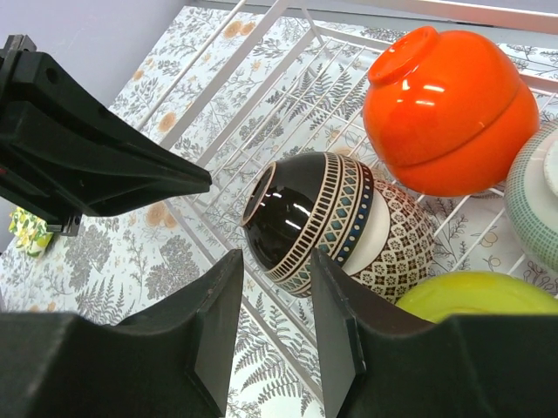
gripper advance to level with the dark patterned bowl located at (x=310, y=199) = 61 millimetres
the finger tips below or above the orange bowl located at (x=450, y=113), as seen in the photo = below
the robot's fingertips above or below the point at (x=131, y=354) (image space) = above
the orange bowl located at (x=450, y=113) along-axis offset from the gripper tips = 109 millimetres
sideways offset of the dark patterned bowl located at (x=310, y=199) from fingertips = 21 millimetres to the right
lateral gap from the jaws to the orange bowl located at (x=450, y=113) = 111 millimetres to the right
